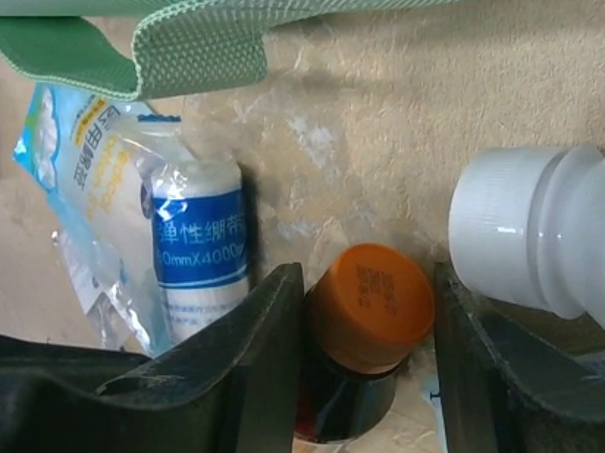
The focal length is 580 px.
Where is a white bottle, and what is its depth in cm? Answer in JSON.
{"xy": [198, 227], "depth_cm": 19.0}
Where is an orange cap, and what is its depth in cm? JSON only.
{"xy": [372, 301], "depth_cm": 13.0}
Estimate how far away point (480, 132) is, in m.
0.136
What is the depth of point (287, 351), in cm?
8.8
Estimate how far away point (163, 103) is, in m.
0.237
